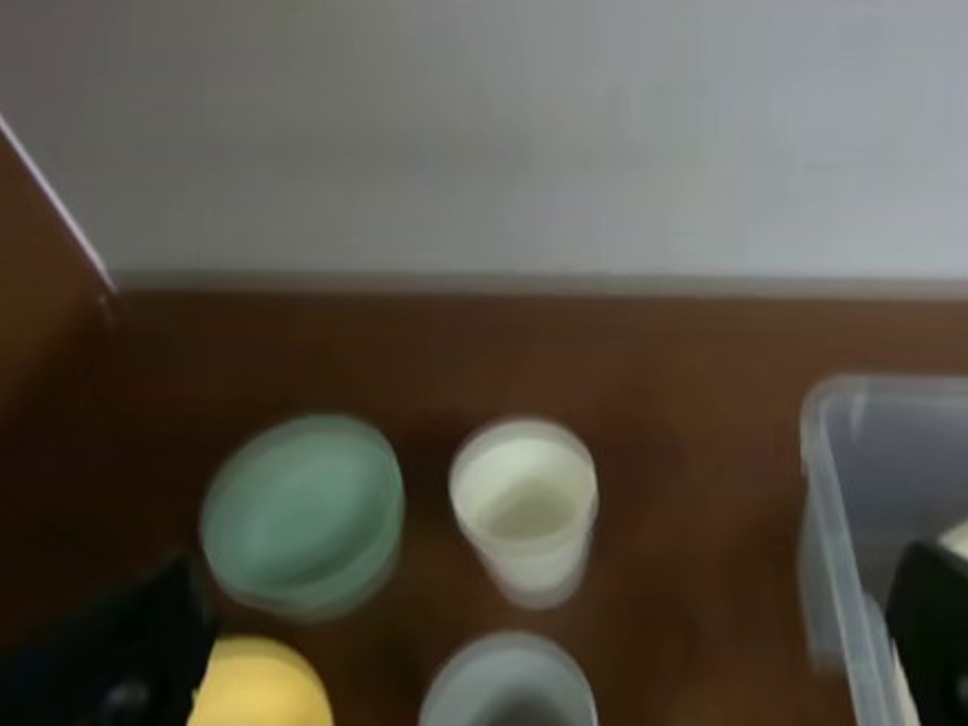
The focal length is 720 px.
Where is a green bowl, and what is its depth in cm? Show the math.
Location: (303, 506)
Edges: (302, 418), (302, 616)
Size in the image = 616 - 418 = 198 px
Real size: about 12.4 cm
Distance = focal length * real size / size in the image = 720 * 12.4 / 198 = 45.1 cm
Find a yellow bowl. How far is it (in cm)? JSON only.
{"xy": [263, 691], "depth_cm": 38.2}
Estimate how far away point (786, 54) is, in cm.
45.7
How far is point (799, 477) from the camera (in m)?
0.468
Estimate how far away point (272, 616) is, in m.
0.429
